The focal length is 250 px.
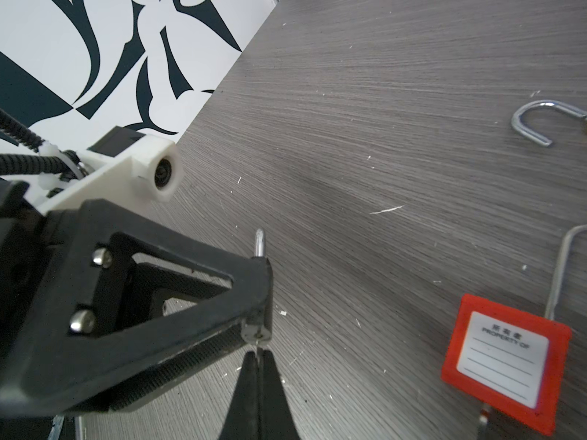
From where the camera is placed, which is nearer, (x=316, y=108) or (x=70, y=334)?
(x=70, y=334)

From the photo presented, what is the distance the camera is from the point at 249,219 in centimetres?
28.3

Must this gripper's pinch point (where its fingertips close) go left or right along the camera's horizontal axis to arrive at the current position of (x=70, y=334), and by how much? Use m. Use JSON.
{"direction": "left", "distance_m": 0.053}

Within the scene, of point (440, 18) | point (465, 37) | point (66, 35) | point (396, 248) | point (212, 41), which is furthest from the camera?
point (212, 41)

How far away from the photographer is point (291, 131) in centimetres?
31.7

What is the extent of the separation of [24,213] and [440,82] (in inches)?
12.11

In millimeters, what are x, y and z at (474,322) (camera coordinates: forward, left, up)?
(143, -92, -50)

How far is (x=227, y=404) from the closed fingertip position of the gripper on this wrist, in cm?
14.5

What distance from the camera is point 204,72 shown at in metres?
0.53

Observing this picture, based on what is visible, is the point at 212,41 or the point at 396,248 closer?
the point at 396,248

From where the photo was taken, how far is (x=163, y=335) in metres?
0.07

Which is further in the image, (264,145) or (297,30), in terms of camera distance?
(297,30)

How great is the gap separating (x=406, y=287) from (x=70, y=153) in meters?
0.24

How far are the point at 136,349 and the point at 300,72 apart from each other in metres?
0.39

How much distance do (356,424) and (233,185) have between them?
261 mm

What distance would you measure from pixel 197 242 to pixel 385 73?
0.28 metres

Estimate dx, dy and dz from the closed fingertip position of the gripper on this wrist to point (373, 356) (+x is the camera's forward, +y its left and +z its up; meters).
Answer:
(0.079, -0.066, -0.034)

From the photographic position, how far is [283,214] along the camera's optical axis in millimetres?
262

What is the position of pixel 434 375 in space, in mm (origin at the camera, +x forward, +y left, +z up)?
(155, -80, -85)

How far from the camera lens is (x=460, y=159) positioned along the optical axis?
0.679ft

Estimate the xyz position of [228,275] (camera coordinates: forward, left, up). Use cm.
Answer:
(9.4, 2.6, -2.0)

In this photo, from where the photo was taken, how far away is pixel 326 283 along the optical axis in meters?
0.21

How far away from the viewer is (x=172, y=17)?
0.46 meters

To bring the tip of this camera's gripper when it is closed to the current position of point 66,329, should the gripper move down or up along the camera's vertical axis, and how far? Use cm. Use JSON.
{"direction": "up", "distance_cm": 2.0}

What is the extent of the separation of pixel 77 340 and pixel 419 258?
0.19m

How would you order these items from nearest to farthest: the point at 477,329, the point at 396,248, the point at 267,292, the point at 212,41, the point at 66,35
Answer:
the point at 267,292, the point at 477,329, the point at 396,248, the point at 66,35, the point at 212,41

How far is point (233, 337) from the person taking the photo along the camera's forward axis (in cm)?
11.4
